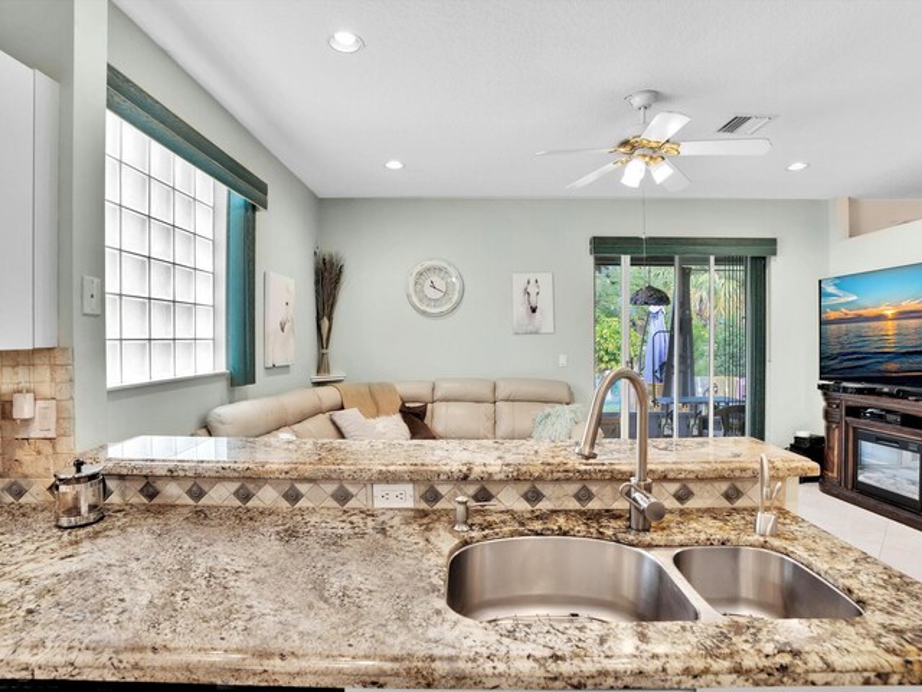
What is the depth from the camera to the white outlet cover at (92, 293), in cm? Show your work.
Edge pixels: (92, 276), (91, 316)
Actual size across the view: about 12.4 cm
Size in pixels = sqrt((92 - 91)^2 + (316 - 276)^2) = 40 px
Focal length: about 530 px
Distance from the camera = focal length * actual size / size in pixels = 530 * 12.4 / 40 = 164.3 cm
